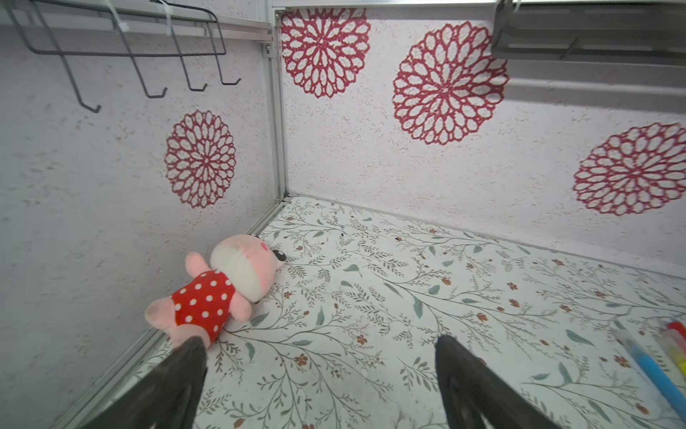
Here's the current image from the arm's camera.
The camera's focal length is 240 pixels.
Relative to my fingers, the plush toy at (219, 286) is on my left.
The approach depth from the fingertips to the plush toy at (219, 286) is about 20.1 cm.
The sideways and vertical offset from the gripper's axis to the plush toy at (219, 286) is 14.3 cm left and 15.3 cm down.
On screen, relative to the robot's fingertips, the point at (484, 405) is lower.
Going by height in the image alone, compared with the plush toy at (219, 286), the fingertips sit lower.
